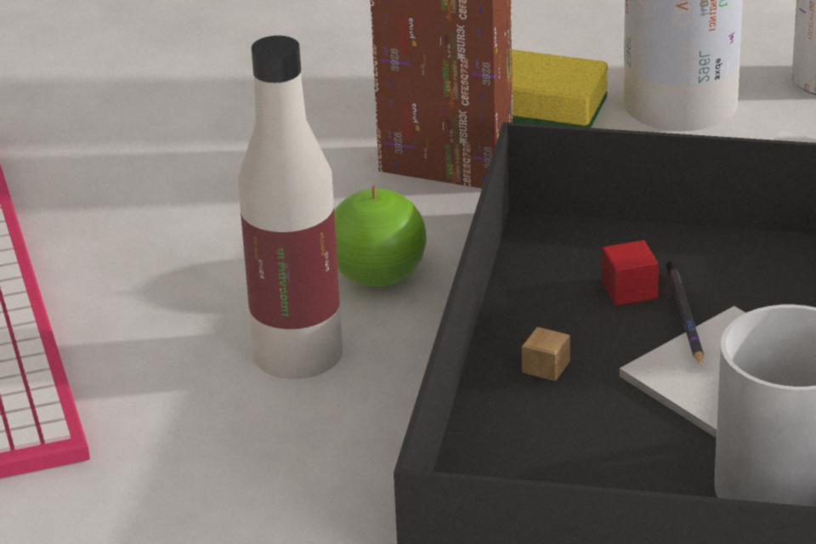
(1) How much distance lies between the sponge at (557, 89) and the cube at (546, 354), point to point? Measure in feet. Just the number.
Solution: 1.1
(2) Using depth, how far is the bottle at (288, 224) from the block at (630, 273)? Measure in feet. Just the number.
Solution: 0.8
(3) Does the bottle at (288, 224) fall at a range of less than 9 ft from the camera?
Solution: yep
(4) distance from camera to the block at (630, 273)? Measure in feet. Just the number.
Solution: 5.4
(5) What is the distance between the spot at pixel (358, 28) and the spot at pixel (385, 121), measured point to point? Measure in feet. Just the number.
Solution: 0.8
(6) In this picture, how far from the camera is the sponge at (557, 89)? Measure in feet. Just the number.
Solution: 6.0
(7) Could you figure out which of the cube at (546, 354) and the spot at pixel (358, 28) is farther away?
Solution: spot at pixel (358, 28)
